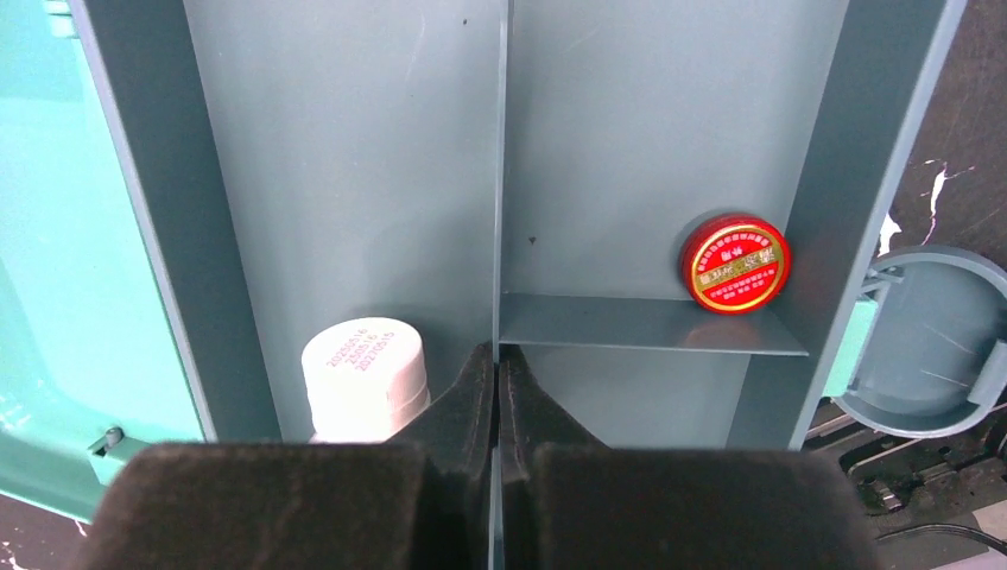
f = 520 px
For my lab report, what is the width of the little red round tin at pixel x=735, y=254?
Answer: roughly 2.6 cm
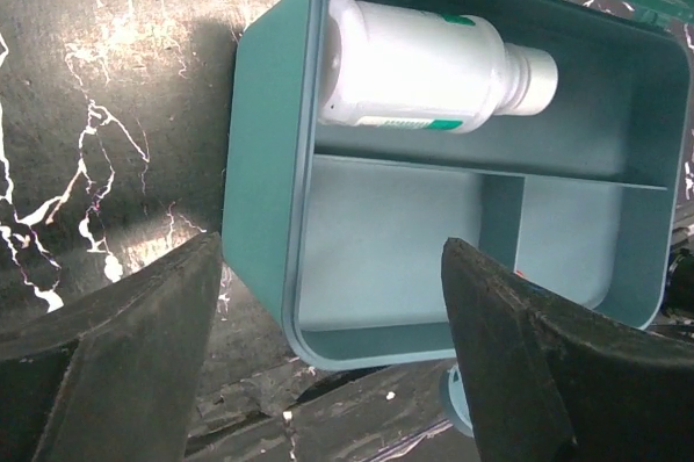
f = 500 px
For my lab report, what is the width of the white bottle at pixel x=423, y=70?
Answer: roughly 4.0 cm
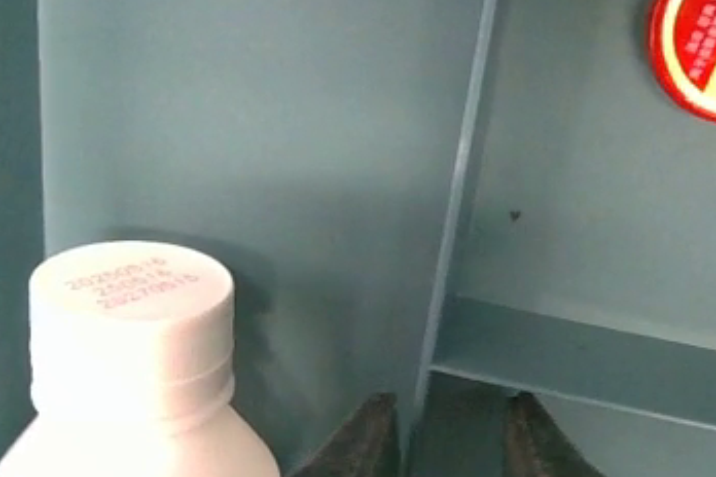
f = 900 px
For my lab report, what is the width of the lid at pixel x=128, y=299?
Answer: roughly 2.7 cm
